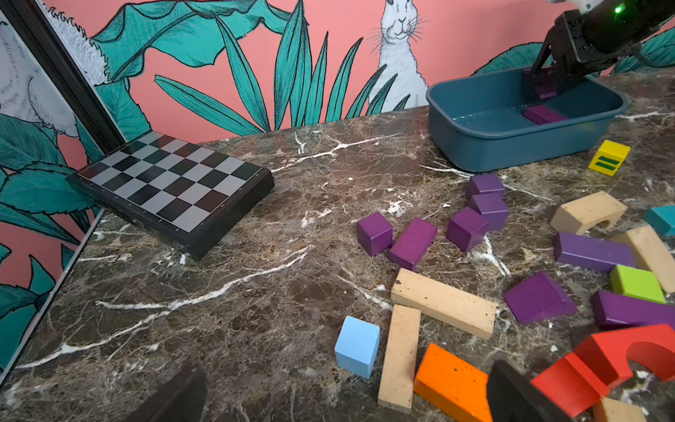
The image puts the surface at [344, 388] at a depth of 9.0 in.
The image puts the surface at [197, 226] at a depth of 13.1 in.
The image puts the surface at [363, 146] at a depth of 18.6 in.
The image puts the surface at [317, 163] at a depth of 17.8 in.
The image puts the surface at [501, 80] at a depth of 18.4 in.
The image puts the surface at [135, 123] at a depth of 20.8 in.
The camera is separated from the surface at [336, 409] by 8.6 in.
